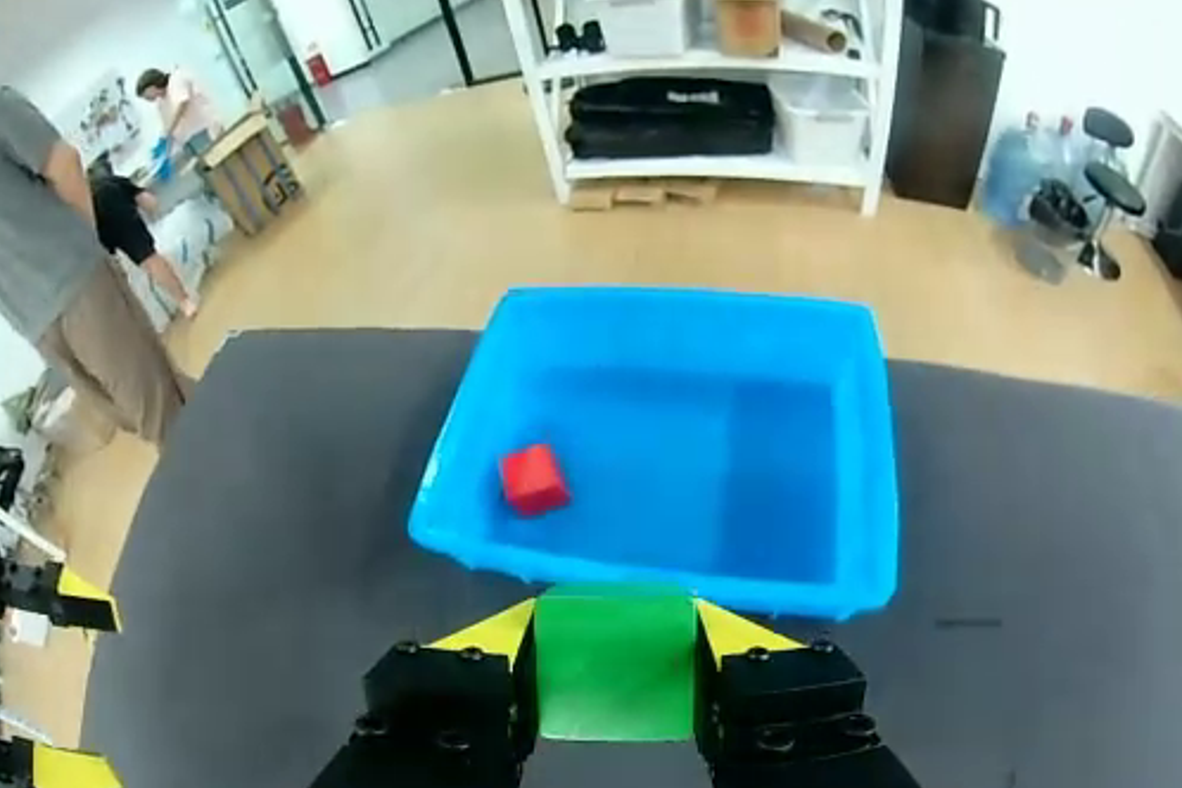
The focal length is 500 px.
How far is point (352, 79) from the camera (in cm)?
262.8
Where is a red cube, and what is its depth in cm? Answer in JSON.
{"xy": [535, 490], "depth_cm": 27.3}
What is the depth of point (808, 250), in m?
1.437
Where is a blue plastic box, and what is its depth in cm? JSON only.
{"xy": [715, 426], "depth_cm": 31.3}
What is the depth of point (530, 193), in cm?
181.1
